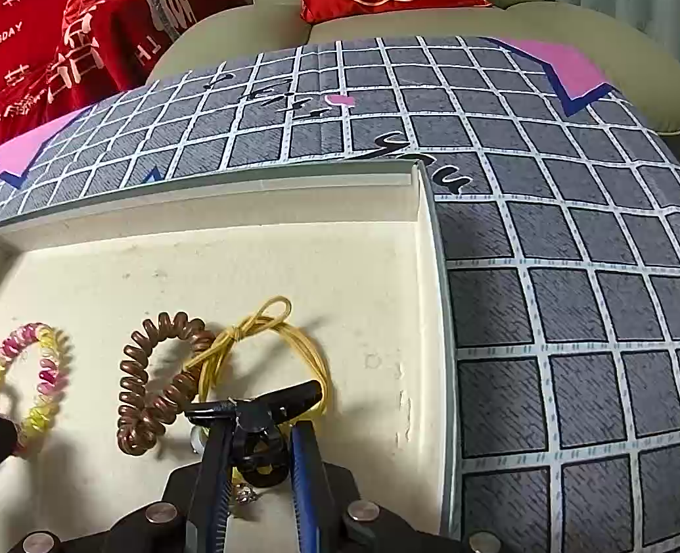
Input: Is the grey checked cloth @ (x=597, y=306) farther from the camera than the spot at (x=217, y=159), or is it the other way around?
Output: spot at (x=217, y=159)
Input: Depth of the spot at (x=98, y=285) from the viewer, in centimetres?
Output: 19.0
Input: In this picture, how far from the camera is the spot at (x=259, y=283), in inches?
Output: 7.0
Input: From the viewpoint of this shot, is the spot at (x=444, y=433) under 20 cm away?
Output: Yes
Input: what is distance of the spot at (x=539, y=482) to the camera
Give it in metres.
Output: 0.117
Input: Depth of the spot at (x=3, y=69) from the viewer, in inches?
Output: 40.2
